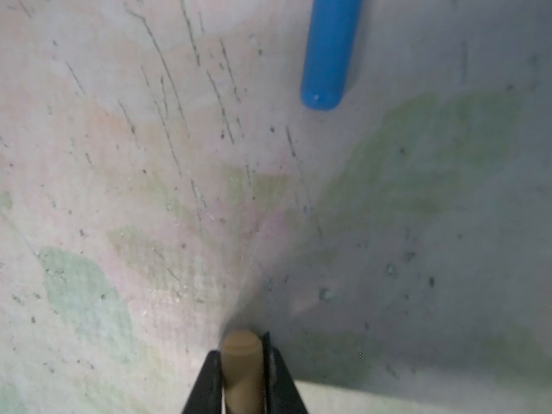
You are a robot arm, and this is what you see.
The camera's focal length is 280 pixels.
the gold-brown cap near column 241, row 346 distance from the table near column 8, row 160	10.0 cm
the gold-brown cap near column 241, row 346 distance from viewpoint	8.6 cm
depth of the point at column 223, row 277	9.0 cm
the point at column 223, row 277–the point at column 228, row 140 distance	4.1 cm
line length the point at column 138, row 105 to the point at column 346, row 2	6.0 cm
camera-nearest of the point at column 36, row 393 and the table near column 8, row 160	the table near column 8, row 160
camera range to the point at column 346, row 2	6.3 cm
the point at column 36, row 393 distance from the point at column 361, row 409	13.8 cm
